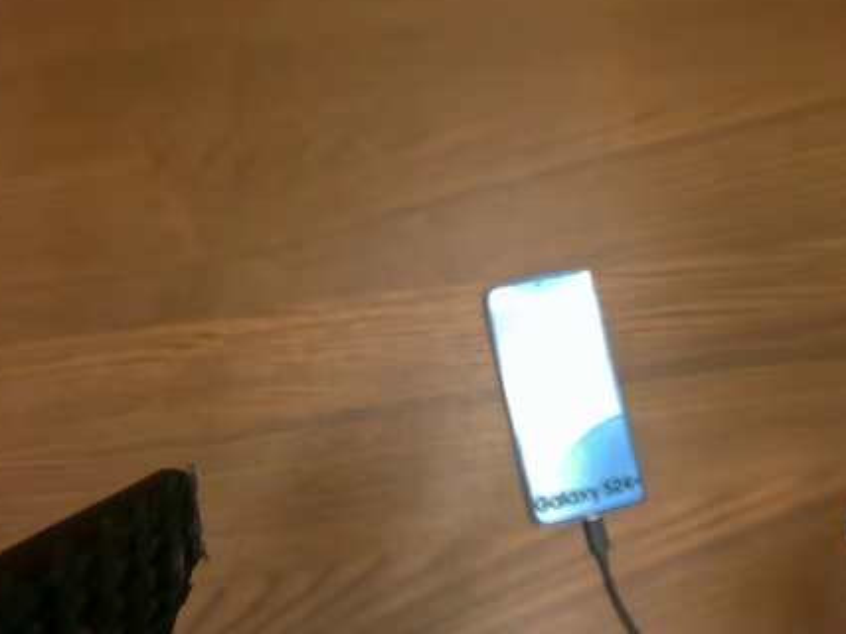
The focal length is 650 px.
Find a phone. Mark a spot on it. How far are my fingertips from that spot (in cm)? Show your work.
Where the fingertips would meet: at (503, 506), depth ≈ 9.5 cm
Phone: at (562, 397), depth ≈ 42.4 cm
Ahead = object depth − fingertip depth = 42.4 − 9.5 = 32.9 cm
Right of the fingertips ≈ 3.6 cm
Down from the fingertips ≈ 4.4 cm
Distance = √(ahead² + right² + down²) = √(32.9² + 3.6² + 4.4²) = 33.4 cm
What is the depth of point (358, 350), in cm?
42.1
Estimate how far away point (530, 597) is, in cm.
39.7
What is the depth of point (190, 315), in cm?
41.4
